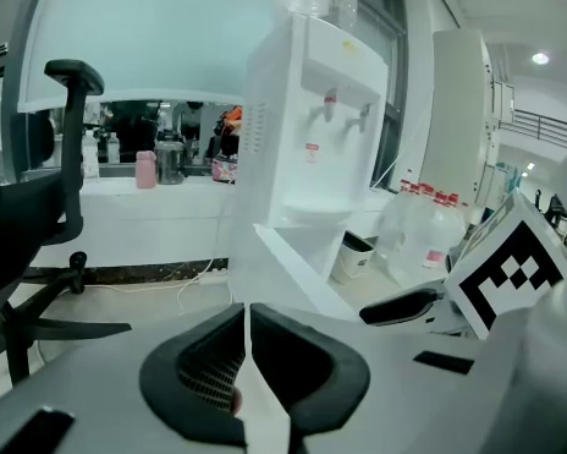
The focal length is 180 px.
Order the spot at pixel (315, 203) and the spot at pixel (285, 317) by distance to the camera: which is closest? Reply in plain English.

The spot at pixel (285, 317).

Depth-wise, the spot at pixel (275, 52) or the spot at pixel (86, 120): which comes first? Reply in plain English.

I'd say the spot at pixel (275, 52).

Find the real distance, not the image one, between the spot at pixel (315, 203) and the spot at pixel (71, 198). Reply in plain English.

The distance is about 49.8 centimeters.

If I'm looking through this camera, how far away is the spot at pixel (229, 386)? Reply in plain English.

I'd estimate 8.6 centimeters.

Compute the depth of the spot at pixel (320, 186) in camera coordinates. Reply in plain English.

It's 44.2 centimeters away.

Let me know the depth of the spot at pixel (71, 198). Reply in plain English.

Somewhere near 19.4 centimeters.

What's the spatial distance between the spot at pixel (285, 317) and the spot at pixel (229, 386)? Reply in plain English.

That's roughly 5.4 centimeters.

